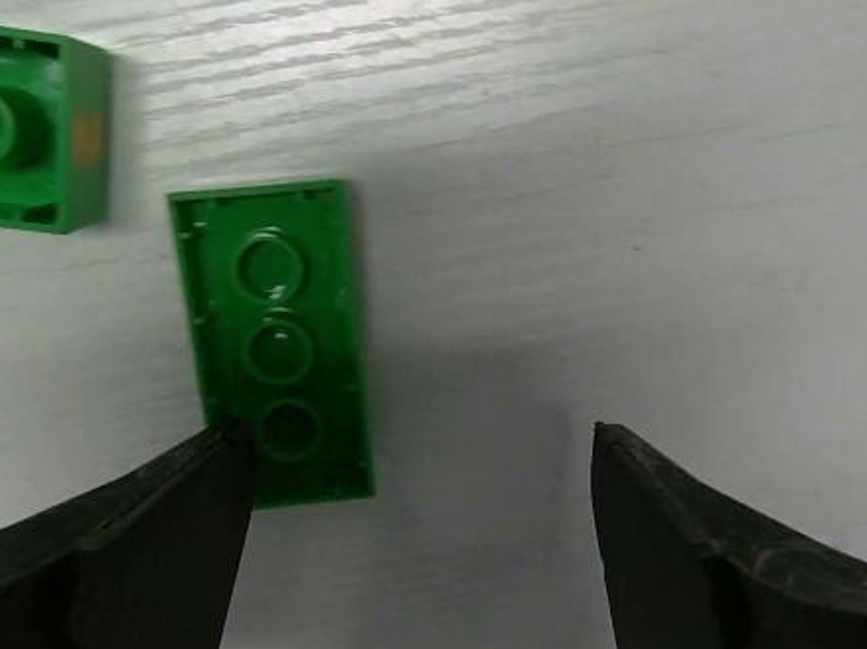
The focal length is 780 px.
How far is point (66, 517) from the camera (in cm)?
9.4
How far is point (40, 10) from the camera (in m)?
0.139
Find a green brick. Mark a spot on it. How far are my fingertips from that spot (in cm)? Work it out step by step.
Where the fingertips would meet: pixel (419, 439), depth: about 14.9 cm
Green brick: pixel (261, 251), depth: about 14.8 cm
Forward = object depth - fingertip depth = 14.8 - 14.9 = -0.1 cm
Right of the fingertips: about -3.0 cm
Down from the fingertips: about -3.6 cm
Total distance = sqrt(forward^2 + right^2 + down^2) = sqrt((-0.1)^2 + (-3.0)^2 + (-3.6)^2) = 4.7 cm
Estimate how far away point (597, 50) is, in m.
0.150
